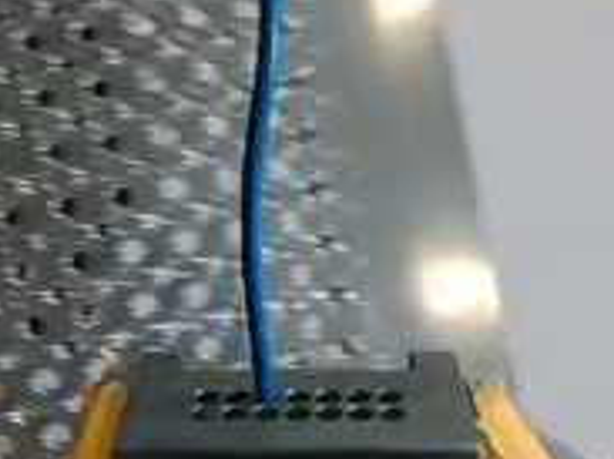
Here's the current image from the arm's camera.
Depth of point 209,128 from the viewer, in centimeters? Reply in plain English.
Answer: From the viewpoint of this photo, point 209,128 is 37.1cm away.
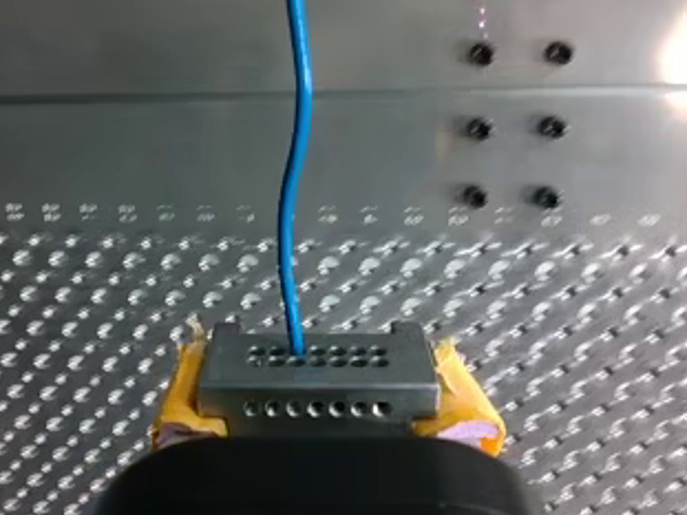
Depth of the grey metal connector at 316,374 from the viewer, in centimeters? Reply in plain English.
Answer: From the viewpoint of this photo, the grey metal connector at 316,374 is 11.4cm away.
